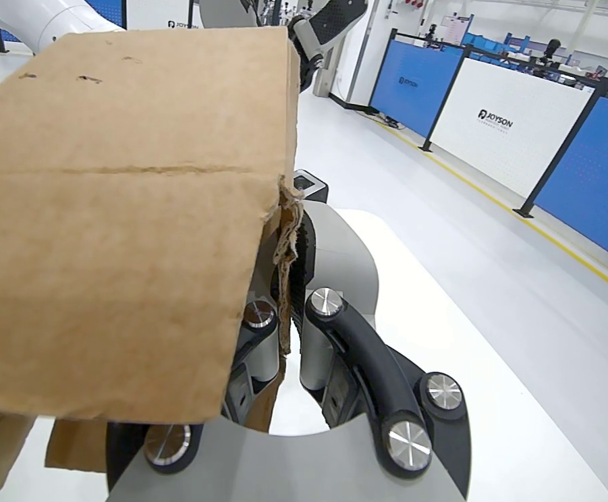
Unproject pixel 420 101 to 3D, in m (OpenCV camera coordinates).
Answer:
(1.272, -1.641, 3.531)

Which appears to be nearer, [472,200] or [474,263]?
[474,263]

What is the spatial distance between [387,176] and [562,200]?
4.455ft

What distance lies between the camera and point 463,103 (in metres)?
3.070

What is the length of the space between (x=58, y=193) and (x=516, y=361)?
1663 millimetres

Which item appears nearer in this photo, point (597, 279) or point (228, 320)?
point (228, 320)

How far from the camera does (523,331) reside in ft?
4.991

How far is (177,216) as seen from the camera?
0.066 meters

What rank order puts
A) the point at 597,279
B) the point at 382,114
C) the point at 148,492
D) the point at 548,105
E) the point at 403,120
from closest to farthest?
the point at 148,492
the point at 597,279
the point at 548,105
the point at 403,120
the point at 382,114

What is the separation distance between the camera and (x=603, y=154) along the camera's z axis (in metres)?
2.152

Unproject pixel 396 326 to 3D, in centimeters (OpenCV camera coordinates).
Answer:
(12.5, 10.8, 46.6)

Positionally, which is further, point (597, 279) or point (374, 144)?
point (374, 144)

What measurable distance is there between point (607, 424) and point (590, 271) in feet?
4.260

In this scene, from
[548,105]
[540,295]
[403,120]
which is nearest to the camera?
[540,295]

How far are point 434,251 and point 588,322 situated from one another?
84.3 centimetres

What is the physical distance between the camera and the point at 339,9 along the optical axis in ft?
0.713

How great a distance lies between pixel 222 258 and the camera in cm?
6.1

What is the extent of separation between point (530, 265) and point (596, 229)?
797 millimetres

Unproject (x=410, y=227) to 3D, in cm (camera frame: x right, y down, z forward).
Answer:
(65.0, -12.8, 205.2)

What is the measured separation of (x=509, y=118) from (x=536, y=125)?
25.1 centimetres

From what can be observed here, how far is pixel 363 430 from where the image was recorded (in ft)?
0.217

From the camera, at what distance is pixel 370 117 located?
13.749 ft

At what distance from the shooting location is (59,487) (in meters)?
0.254
